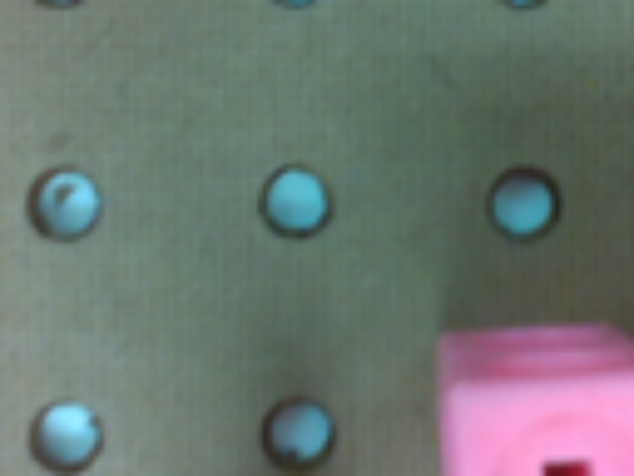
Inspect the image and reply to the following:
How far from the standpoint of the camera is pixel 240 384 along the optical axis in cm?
16.7

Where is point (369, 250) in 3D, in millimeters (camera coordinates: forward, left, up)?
(166, -6, -1)

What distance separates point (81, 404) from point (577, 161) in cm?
6.0

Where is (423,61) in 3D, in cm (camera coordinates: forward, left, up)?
(16.4, -1.2, 1.9)

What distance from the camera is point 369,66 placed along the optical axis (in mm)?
165

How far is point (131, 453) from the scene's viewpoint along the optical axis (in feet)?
0.55

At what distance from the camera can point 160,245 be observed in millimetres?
167

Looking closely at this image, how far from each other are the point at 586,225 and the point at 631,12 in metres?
0.02

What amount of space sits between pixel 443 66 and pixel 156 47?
3.1 centimetres

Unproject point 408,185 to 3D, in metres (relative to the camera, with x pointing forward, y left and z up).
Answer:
(0.165, -0.010, 0.006)

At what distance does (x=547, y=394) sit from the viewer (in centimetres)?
12.6

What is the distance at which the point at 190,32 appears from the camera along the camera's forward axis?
16.6 cm

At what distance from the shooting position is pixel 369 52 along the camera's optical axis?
16.5 centimetres

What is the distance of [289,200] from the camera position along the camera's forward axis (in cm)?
16.8

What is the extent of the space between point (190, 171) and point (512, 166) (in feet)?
0.12

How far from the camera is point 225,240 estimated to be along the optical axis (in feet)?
0.55

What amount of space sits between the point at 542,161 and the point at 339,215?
2.3 cm
